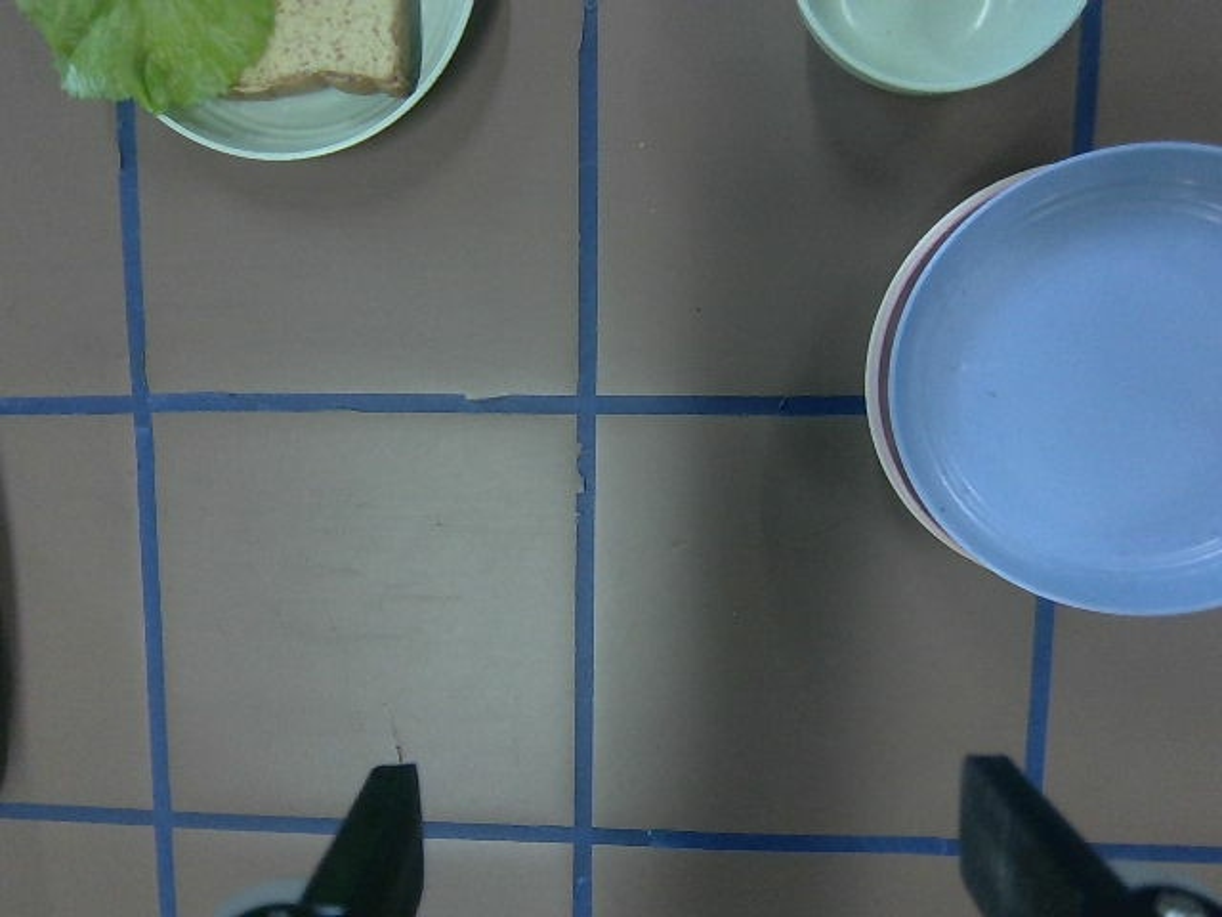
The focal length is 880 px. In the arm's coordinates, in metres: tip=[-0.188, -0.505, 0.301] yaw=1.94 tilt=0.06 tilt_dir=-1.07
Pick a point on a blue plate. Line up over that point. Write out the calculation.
Blue plate: pixel (1058, 352)
Where the gripper would land: (677, 502)
Gap right in the picture ≈ 0.189 m
Gap up in the picture ≈ 0.076 m
Picture right, in the arm's axes = (cos(yaw), sin(yaw)) = (cos(1.94), sin(1.94)) = (-0.361, 0.933)
Picture up, in the arm's axes = (-sin(yaw), cos(yaw)) = (-0.933, -0.361)
Move = gap right * picture right + gap up * picture up = 0.189 * (-0.361, 0.933) + 0.076 * (-0.933, -0.361) = (-0.139, 0.149) m
Goal = tip + move = (-0.188, -0.505) + (-0.139, 0.149) = (-0.327, -0.356) m
Distance to move = sqrt((-0.139)^2 + 0.149^2) = 0.204 m
Lined up before the move (within 0.02 m)? 0.204 >= 0.02, so no
